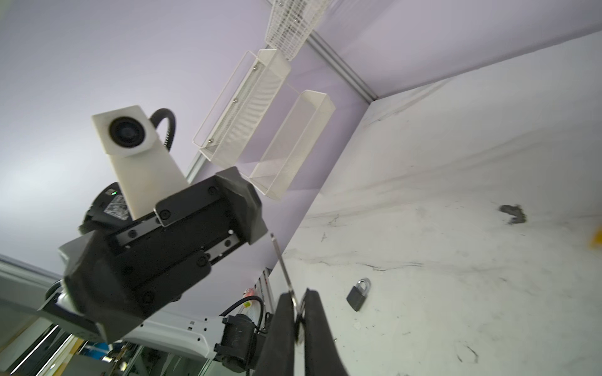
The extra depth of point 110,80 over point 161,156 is 394 millimeters.
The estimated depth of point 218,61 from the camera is 635 millimeters.
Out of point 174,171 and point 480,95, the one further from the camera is point 480,95.
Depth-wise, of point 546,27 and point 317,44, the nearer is point 546,27.
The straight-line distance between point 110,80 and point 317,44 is 616 millimeters.
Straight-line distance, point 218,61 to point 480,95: 658 millimeters.
